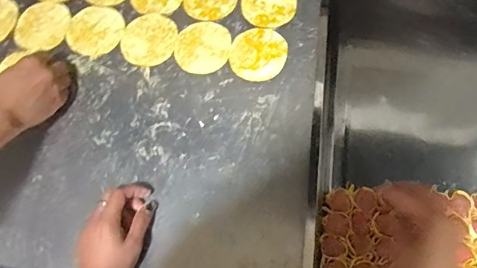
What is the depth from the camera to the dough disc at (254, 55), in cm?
62.4
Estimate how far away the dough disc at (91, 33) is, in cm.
64.3
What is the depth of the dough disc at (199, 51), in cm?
63.1
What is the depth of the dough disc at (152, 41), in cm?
63.5
